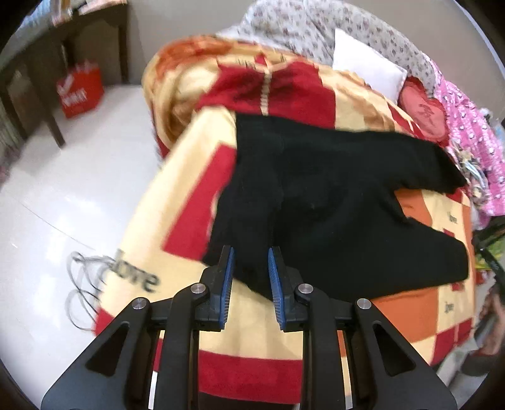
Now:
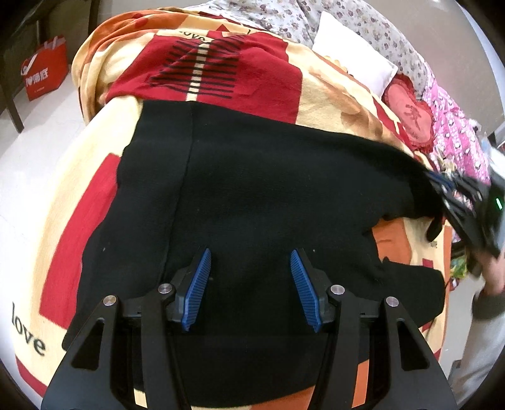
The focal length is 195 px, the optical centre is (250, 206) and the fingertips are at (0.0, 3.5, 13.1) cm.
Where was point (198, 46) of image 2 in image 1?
[264, 76]
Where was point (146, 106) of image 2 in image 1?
[239, 114]
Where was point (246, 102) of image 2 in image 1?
[302, 114]
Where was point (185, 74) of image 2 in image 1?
[256, 93]
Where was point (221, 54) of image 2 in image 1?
[280, 81]
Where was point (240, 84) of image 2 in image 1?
[295, 101]
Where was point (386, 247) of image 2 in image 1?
[408, 211]
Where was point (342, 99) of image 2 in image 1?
[363, 107]
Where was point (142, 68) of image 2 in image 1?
[223, 88]
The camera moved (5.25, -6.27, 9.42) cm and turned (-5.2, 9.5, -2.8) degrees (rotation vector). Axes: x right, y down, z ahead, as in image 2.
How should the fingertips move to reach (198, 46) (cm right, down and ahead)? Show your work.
In image 1: (264, 76)
Lens distortion: too large to triangulate
Depth by eye ≈ 16.7 cm
Right of the camera ≈ -6.2 cm
Down from the camera ≈ -19.1 cm
Offset = (right, down, depth) - fingertips = (-6.2, -19.1, 16.7) - (0.0, 3.5, 13.1) = (-6.2, -22.6, 3.6) cm
Between the fingers? no
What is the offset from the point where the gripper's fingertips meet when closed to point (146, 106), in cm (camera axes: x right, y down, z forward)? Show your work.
In image 1: (239, 114)
Lens distortion: too large to triangulate
Depth by eye ≈ 15.8 cm
Right of the camera ≈ -10.4 cm
Down from the camera ≈ -10.1 cm
Offset = (right, down, depth) - fingertips = (-10.4, -10.1, 15.8) - (0.0, 3.5, 13.1) = (-10.4, -13.6, 2.7) cm
Between the fingers? no
